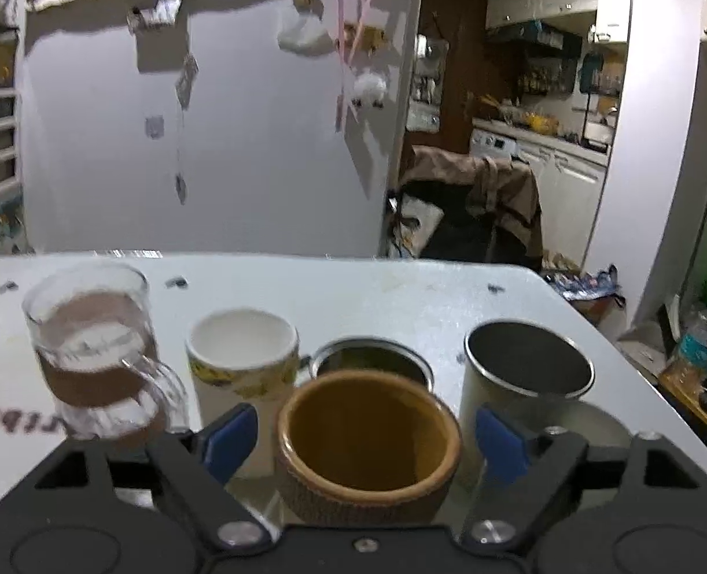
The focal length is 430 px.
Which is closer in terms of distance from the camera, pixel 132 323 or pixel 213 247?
pixel 132 323

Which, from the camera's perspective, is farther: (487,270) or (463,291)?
(487,270)

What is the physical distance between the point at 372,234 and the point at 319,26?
2.007ft

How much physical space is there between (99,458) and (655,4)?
203.3 cm

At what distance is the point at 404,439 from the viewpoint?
180mm

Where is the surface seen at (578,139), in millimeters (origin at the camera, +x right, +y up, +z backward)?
(1396, 941, -2323)

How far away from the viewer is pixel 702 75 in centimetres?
101.6

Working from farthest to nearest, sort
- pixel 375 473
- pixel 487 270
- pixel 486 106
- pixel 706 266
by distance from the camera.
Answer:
pixel 486 106
pixel 706 266
pixel 487 270
pixel 375 473

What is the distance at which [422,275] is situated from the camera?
593 mm

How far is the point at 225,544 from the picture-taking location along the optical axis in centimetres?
5.2

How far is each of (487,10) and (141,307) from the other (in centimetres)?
353.7

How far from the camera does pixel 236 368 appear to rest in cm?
20.7

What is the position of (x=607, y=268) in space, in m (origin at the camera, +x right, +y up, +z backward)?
(1.094, 0.089, -1.630)

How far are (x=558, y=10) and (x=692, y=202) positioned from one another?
57.36 inches

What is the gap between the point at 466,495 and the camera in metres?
0.257

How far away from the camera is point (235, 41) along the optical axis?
95.5cm

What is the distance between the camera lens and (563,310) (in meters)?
0.532

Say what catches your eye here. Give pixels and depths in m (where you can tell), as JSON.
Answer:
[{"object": "brown cup", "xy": [368, 440], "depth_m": 0.188}, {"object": "green mug", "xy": [373, 359], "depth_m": 0.271}, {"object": "glass mug", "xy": [98, 359]}]
